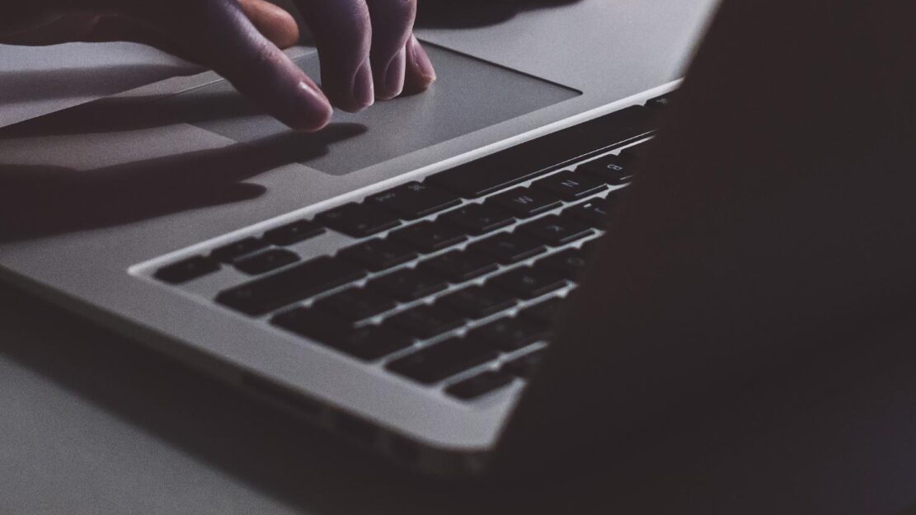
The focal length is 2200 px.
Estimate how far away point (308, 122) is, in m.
0.786
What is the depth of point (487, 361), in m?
0.617
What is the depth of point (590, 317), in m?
0.536
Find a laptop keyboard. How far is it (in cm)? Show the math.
Location: (440, 259)
Edge pixels: (158, 279), (628, 180)
Size in pixels = √((628 − 158)² + (279 − 180)²) = 480 px
Actual size ≈ 14.6 cm
Depth = focal length × actual size / size in pixels = 2200 × 14.6 / 480 = 66.9 cm
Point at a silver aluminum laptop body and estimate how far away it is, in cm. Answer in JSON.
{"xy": [259, 179], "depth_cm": 75.2}
